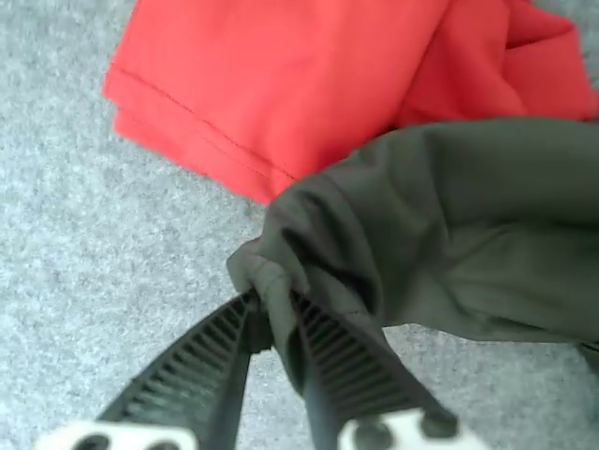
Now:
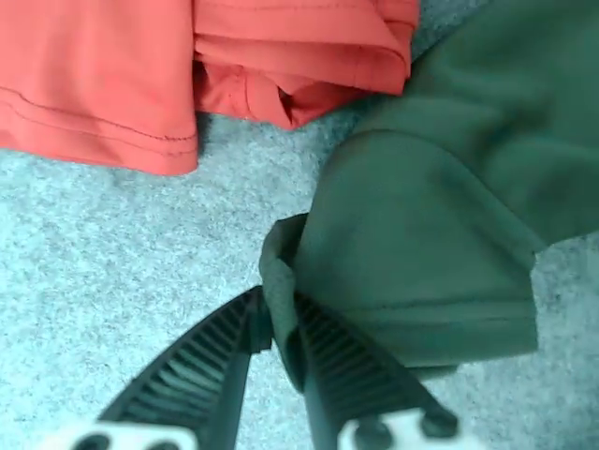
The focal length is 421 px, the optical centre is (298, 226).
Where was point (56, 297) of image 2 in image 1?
[153, 293]
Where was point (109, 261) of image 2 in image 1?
[214, 276]
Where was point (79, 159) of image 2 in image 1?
[244, 194]
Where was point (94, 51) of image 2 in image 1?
[300, 117]
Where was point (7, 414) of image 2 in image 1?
[60, 386]
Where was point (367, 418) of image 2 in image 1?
on the gripper
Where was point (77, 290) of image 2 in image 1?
[175, 292]
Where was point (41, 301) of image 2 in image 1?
[137, 293]
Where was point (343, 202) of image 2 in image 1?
[466, 297]
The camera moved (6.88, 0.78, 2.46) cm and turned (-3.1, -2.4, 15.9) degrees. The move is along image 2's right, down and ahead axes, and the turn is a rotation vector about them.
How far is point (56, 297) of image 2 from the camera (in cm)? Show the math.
In image 1: (153, 293)
Lens distortion: small
Without the rotation = (153, 293) rotated by (3.1, 2.4, -15.9) degrees = (194, 303)
Shift in x = 194 - 56 = 138 px
Pixels from centre = 194 - 298 = -104 px
Depth = (focal length * move right - pixels from centre * move ahead) / shift = (421 * 6.88 - (-104) * 2.46) / 138 = (2896.48 - (-255.84)) / 138 = 3152.32 / 138 = 22.8 cm
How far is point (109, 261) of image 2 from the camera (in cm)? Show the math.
In image 1: (214, 276)
Lens distortion: small
Without the rotation = (214, 276) rotated by (3.1, 2.4, -15.9) degrees = (246, 271)
Shift in x = 246 - 109 = 137 px
Pixels from centre = 246 - 298 = -52 px
Depth = (focal length * move right - pixels from centre * move ahead) / shift = (421 * 6.88 - (-52) * 2.46) / 137 = (2896.48 - (-127.92)) / 137 = 3024.4 / 137 = 22.1 cm
